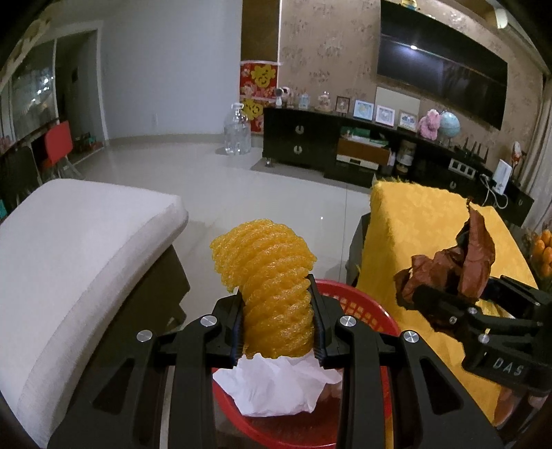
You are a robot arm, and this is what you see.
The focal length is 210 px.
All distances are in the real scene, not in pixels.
Q1. Calculate the distance from the spot at (331, 100) to the spot at (406, 126).
A1. Around 0.517 meters, point to point.

Q2. Can you tell how far the spot at (102, 184) is from the camera?
A2. It's roughly 0.398 meters from the lens.

Q3. How far away does the spot at (153, 235) sit from the point where this was shot?
A3. It's 0.325 meters away.

Q4. Depth of the spot at (355, 195) from the viewer?
A4. Looks like 1.255 meters.

Q5. What depth does the camera see the spot at (406, 126) at?
A5. Approximately 1.058 meters.

